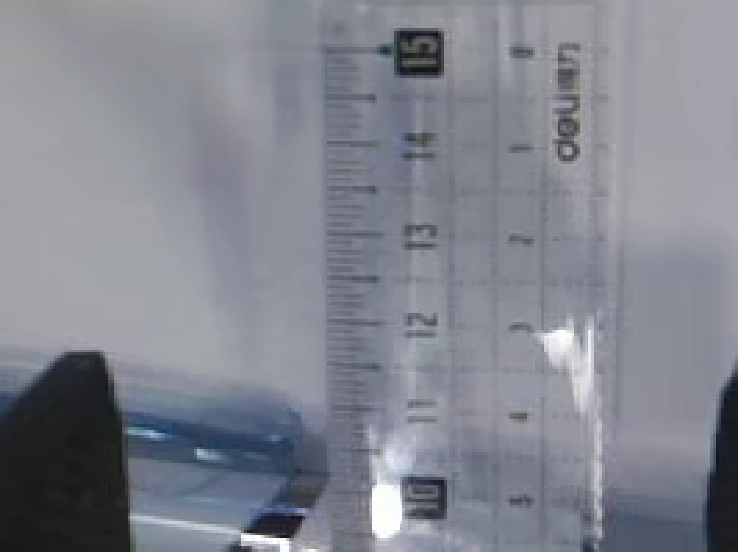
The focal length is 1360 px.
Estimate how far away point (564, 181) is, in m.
0.145
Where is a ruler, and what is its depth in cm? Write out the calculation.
Location: (467, 320)
Endpoints: (328, 396), (606, 392)
Size in pixels = sqrt((606 - 328)^2 + (396 - 392)^2) = 278 px
Actual size: about 3.1 cm
Depth = focal length * actual size / size in pixels = 1360 * 3.1 / 278 = 15.2 cm
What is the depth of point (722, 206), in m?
0.156
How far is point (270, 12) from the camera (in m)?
0.157
